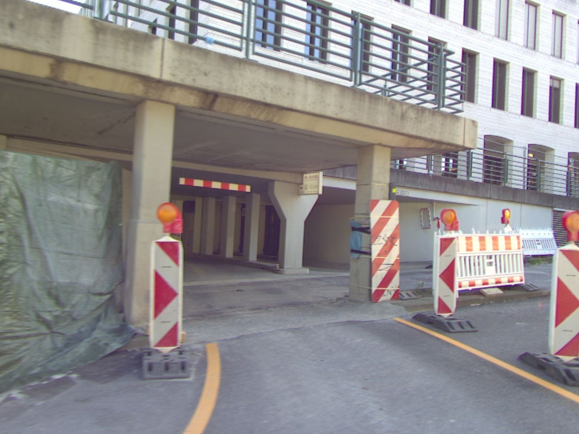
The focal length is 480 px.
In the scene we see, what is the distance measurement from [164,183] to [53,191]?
1.35 m

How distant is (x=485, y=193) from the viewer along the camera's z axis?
17683mm

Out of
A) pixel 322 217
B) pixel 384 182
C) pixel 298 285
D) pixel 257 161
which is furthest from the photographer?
pixel 322 217

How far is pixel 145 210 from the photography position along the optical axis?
5796 millimetres

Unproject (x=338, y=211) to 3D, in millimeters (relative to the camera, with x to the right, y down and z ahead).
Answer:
(1731, -191, 17818)

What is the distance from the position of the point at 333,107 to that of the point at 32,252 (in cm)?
451

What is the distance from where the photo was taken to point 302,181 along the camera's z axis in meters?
13.2

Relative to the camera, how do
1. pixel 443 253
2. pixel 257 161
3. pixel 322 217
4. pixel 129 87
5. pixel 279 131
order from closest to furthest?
pixel 129 87, pixel 443 253, pixel 279 131, pixel 257 161, pixel 322 217

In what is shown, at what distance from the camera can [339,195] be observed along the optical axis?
642 inches

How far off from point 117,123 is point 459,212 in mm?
12844

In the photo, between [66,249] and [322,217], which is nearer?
[66,249]

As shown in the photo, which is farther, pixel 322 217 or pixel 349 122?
pixel 322 217

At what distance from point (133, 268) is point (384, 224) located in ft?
14.0

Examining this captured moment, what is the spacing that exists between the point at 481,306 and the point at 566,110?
26960 millimetres

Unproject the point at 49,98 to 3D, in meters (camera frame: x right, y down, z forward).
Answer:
(-3.43, -1.64, 6.55)

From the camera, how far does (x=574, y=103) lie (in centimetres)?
3508

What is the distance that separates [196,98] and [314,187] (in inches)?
277

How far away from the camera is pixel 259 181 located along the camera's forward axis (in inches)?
499

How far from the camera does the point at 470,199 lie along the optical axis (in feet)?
57.1

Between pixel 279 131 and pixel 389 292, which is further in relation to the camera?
pixel 389 292

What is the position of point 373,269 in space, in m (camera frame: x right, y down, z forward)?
(1.33, 0.81, 7.98)

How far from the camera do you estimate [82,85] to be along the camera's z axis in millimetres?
5325

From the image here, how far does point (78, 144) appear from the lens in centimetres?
975
